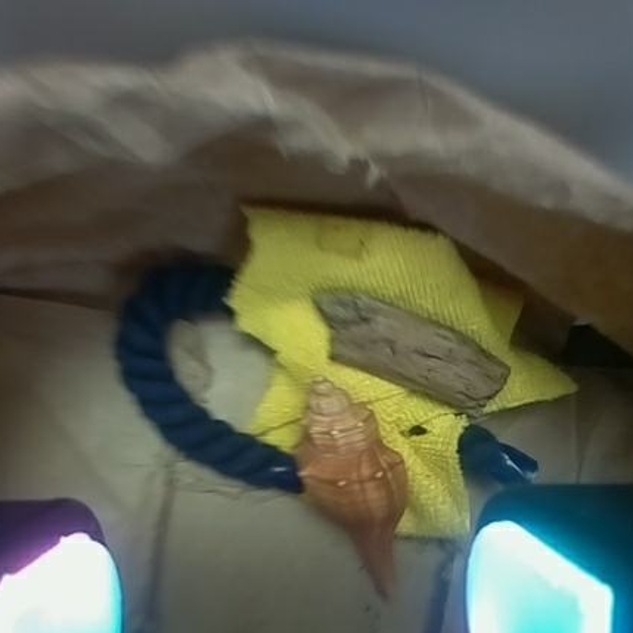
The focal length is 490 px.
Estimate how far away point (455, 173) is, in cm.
10.4
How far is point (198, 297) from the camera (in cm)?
17.3
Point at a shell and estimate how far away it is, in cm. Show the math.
Location: (353, 469)
Edge pixels: (317, 509), (400, 456)
Span in pixels = √((400 − 317)² + (509 − 456)²) = 98 px
Actual span ≈ 3.1 cm
Depth = focal length × actual span ÷ span in pixels = 490 × 3.1 ÷ 98 = 15.5 cm
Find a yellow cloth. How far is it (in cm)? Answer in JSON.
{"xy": [379, 288], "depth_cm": 15.4}
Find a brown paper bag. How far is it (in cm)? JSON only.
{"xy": [49, 164], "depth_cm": 9.2}
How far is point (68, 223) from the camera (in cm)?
15.4
